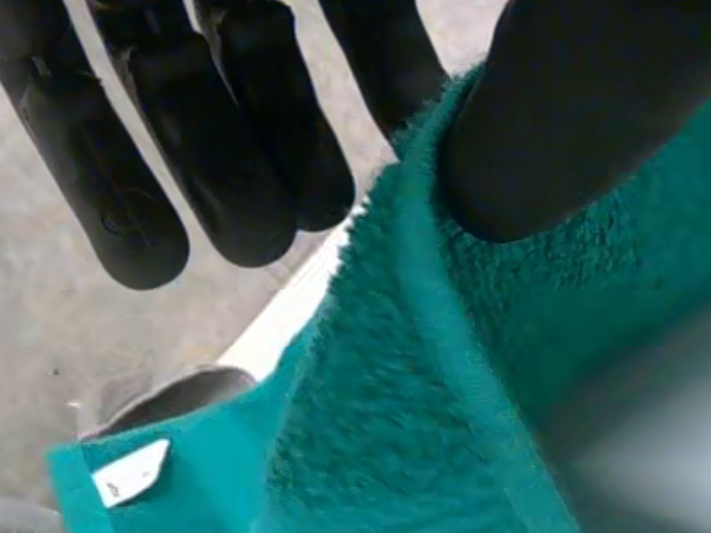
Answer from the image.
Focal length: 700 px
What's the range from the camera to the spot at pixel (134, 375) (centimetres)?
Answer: 62.1cm.
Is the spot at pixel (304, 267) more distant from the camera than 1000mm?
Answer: No.
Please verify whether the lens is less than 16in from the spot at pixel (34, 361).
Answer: No.
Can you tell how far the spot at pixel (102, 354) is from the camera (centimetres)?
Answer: 61.1cm.
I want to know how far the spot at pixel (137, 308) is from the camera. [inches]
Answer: 24.6in.
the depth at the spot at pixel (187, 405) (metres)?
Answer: 0.497m.
